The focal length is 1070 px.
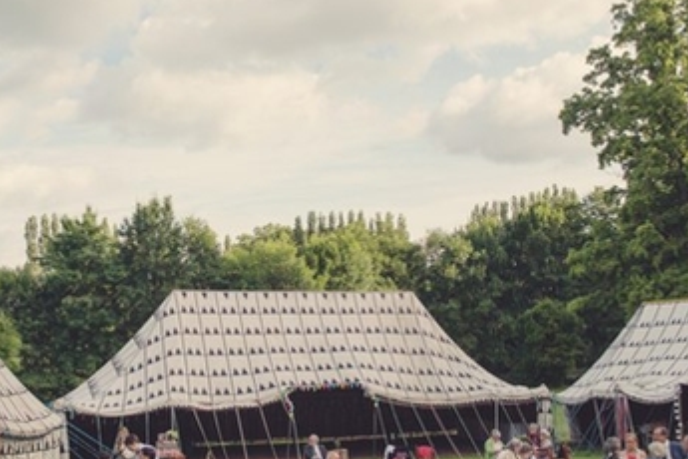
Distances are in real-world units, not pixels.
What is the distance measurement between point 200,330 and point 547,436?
8414 millimetres

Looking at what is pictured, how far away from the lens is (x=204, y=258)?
39.3 m

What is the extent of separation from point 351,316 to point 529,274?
16570 millimetres

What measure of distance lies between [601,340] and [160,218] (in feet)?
53.9

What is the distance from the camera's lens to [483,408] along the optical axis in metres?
27.5

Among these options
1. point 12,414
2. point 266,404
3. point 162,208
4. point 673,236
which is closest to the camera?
point 12,414

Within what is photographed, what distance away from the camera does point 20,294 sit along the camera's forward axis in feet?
119

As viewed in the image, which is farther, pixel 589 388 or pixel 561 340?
pixel 561 340

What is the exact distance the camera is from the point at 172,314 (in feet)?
85.2

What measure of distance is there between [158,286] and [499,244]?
1373cm

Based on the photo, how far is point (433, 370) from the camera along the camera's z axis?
27.0 metres

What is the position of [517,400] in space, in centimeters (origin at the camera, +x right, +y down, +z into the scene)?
(413, 409, 2636)

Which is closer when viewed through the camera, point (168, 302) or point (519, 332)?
point (168, 302)

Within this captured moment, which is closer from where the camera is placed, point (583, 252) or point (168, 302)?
point (168, 302)

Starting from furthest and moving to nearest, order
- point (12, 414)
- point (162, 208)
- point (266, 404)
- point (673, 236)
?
point (162, 208)
point (673, 236)
point (266, 404)
point (12, 414)

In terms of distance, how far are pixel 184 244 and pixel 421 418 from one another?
1420 centimetres

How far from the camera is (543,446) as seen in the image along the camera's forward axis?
20.4 meters

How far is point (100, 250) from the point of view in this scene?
119 feet

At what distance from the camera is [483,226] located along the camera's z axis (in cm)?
4377

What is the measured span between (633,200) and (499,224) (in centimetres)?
1361

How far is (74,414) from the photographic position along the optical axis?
24.0 m

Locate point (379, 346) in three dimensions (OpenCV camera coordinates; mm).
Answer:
(874, 2922, 27193)

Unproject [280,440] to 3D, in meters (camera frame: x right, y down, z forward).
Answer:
(-1.61, 5.24, 26.86)
